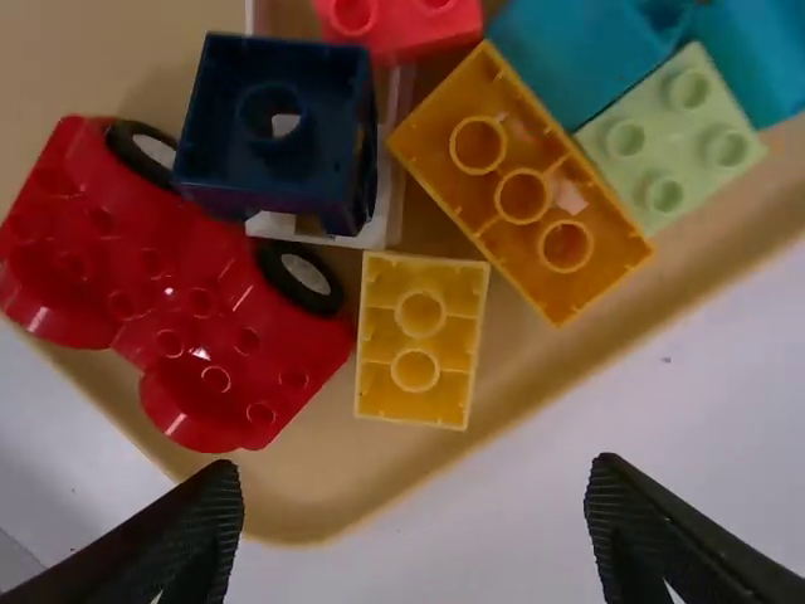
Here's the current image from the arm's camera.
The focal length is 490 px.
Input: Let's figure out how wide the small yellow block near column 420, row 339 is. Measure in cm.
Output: 3.2 cm
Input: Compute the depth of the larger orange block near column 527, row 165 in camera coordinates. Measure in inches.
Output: 4.6 in
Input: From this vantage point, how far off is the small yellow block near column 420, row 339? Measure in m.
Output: 0.132 m
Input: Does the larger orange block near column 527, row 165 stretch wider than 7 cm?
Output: no
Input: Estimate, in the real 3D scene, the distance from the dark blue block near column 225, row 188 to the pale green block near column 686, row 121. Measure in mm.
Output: 100 mm
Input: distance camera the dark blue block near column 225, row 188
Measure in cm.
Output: 9.3 cm
